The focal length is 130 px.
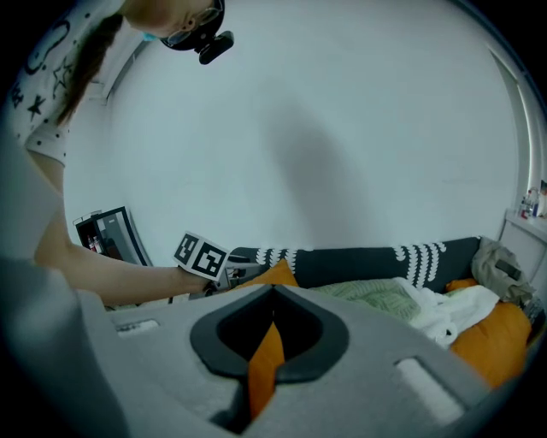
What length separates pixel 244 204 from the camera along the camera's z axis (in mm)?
555

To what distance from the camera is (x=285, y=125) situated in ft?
1.349

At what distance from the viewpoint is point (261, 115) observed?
41.8cm

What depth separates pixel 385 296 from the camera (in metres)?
0.298

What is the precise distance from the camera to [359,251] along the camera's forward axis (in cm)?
46.1

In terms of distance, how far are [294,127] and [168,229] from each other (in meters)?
1.011

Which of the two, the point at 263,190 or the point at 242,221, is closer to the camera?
the point at 263,190

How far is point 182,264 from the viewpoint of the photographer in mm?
179

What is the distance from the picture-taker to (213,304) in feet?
0.222

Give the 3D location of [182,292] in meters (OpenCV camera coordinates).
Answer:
(-0.163, 0.129, 0.177)

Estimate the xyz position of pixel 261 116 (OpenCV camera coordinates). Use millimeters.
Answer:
(-54, -391, 418)

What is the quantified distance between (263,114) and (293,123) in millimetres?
124

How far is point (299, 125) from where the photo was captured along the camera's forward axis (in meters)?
0.399

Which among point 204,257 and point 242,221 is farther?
point 242,221

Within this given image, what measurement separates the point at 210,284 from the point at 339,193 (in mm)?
475

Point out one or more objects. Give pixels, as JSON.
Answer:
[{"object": "cushion", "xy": [267, 364]}]

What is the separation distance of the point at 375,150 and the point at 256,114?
0.460 meters
